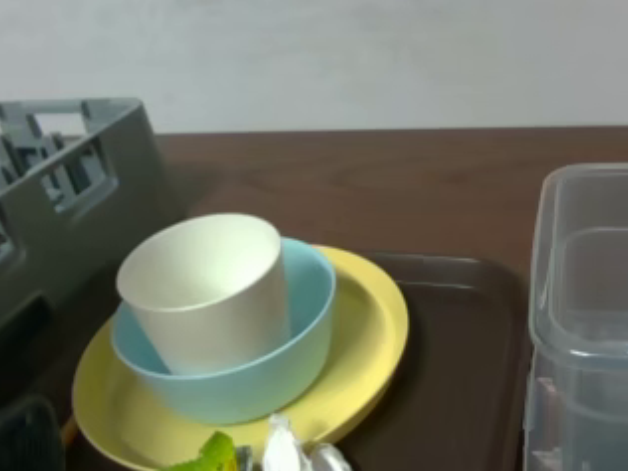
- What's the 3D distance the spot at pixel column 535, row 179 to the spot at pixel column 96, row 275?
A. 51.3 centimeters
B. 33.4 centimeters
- B
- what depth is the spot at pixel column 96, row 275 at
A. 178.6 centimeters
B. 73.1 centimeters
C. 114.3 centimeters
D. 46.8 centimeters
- D
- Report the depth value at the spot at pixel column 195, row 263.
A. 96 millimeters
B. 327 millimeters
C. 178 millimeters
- B
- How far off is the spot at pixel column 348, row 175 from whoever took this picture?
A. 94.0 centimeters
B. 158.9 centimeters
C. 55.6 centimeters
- C
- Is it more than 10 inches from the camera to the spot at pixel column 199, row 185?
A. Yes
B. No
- A
